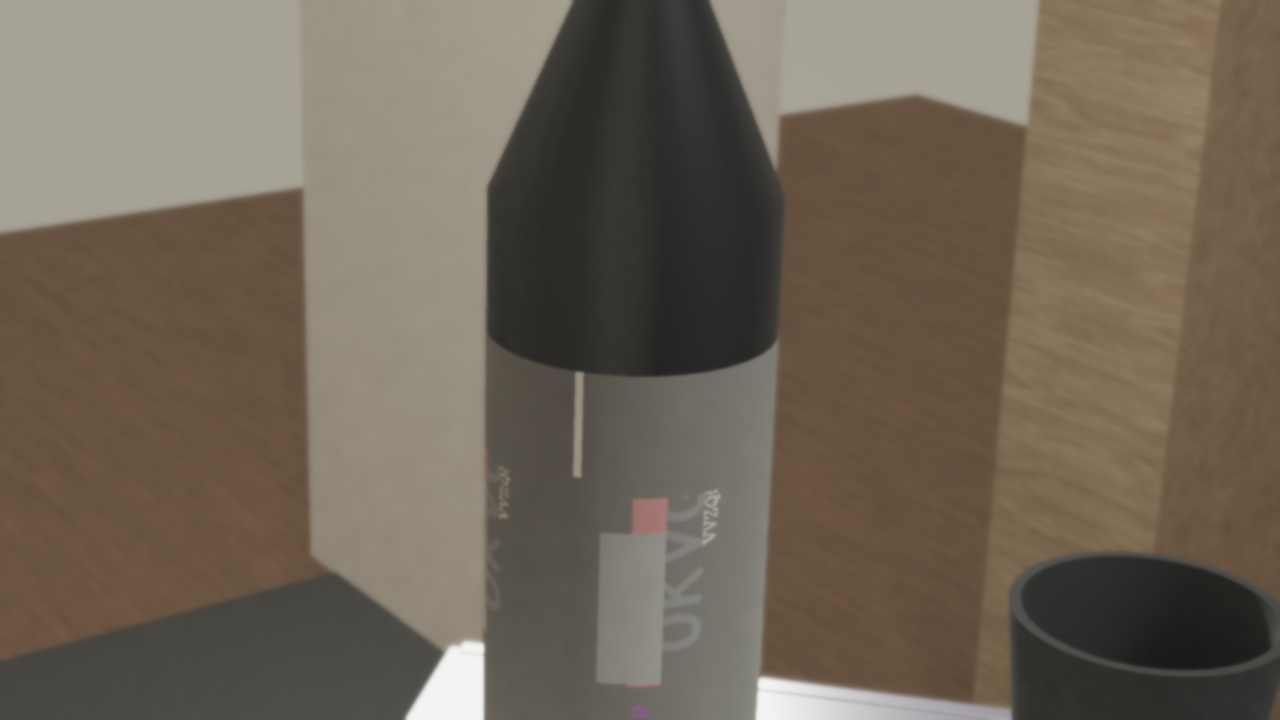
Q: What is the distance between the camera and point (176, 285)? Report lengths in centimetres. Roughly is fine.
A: 485 cm.
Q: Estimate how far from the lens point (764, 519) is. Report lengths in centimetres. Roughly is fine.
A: 58 cm.
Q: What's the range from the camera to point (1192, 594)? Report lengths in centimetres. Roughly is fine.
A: 58 cm.
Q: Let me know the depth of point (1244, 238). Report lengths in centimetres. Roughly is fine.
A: 253 cm.
